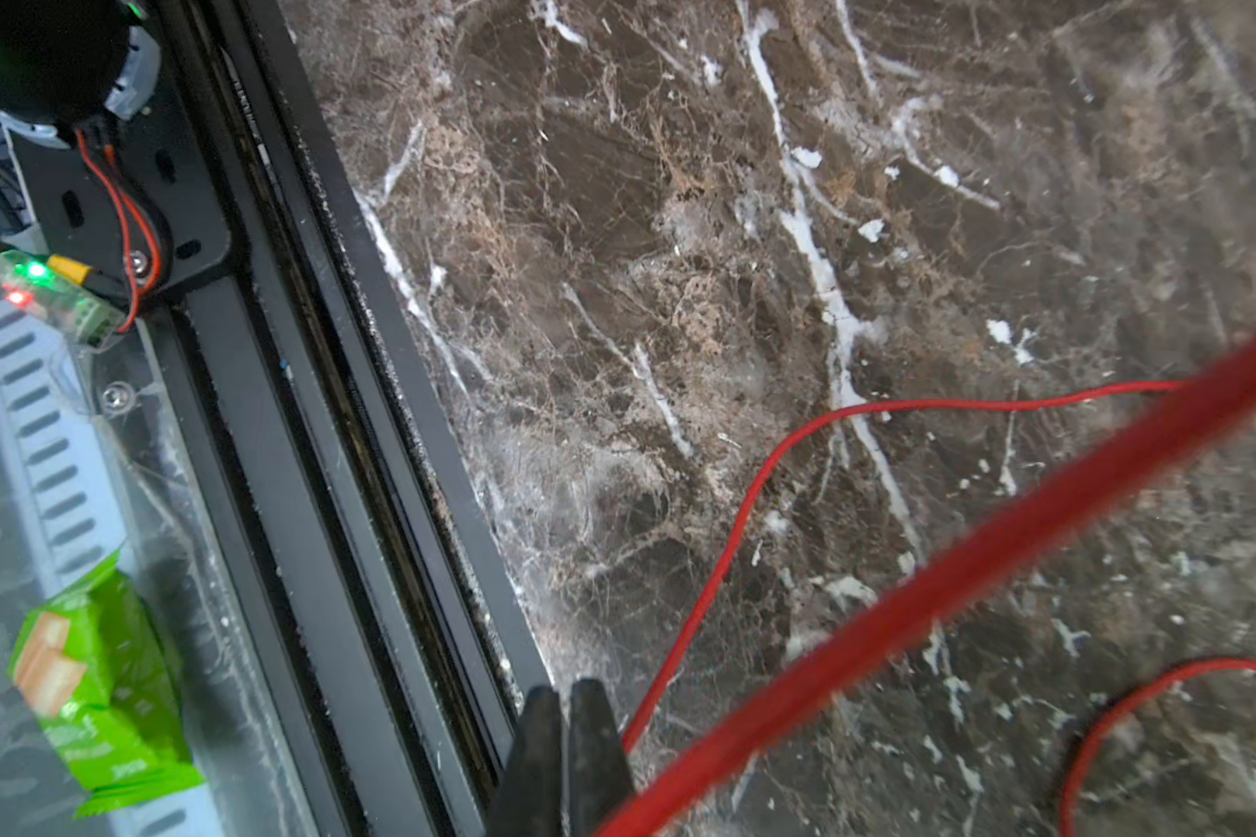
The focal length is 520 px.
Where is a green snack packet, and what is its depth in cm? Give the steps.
Location: (88, 643)
Opposite edges: (56, 596), (152, 799)
Size in the image = sqrt((152 - 56)**2 + (799 - 596)**2) = 225 px
Physical size ~ 7.2 cm
Distance = focal length * physical size / size in the image = 520 * 7.2 / 225 = 16.6 cm
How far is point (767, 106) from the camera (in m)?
0.22
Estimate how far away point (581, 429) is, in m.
0.21
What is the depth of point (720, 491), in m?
0.21
